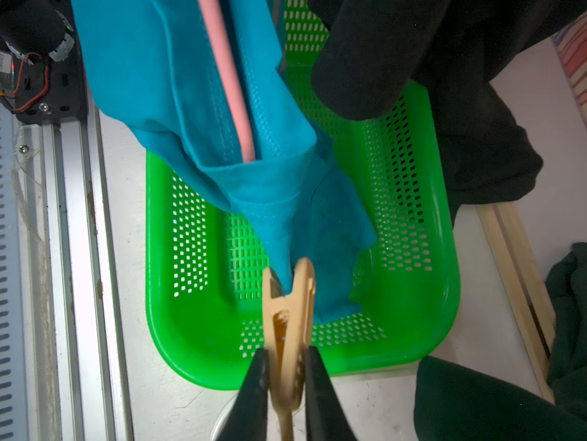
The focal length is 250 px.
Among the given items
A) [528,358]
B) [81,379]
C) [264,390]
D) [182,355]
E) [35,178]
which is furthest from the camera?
[528,358]

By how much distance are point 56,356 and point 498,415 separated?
1.280 ft

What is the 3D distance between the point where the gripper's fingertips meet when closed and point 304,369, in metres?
0.012

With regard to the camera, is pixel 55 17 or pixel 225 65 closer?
pixel 225 65

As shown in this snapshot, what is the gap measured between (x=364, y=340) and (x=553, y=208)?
0.368 m

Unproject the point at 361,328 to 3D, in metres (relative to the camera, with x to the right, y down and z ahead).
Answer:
(0.067, 0.099, 0.243)

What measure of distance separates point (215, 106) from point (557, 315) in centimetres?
41.9

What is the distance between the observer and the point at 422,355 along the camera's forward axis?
0.210m

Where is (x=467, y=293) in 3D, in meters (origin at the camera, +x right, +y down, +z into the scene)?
(0.228, 0.089, 0.327)

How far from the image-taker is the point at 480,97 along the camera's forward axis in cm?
24.9

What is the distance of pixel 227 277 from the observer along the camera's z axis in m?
0.286

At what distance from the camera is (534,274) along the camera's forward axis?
0.298 m

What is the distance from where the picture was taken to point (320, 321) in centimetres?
26.7

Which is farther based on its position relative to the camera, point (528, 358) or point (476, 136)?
point (528, 358)

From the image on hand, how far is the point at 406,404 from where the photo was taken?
0.969 feet

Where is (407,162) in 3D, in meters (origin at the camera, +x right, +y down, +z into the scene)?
(0.120, -0.056, 0.261)

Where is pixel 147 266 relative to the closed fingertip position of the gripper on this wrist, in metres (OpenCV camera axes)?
(-0.114, -0.017, 0.096)

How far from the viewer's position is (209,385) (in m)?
0.188

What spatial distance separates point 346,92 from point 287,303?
0.084 meters

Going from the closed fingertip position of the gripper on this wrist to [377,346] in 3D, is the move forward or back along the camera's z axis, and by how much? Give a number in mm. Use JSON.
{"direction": "forward", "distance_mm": 118}

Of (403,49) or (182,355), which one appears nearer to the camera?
(403,49)

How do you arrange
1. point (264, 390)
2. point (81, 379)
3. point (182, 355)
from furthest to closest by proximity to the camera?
point (81, 379)
point (182, 355)
point (264, 390)

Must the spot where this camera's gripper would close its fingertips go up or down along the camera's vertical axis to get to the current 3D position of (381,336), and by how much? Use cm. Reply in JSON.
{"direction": "down", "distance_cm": 4.8}

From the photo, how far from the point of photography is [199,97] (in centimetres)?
8.9

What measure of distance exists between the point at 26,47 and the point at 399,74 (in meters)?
0.418

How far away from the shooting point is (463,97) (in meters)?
0.249

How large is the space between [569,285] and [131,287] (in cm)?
53.5
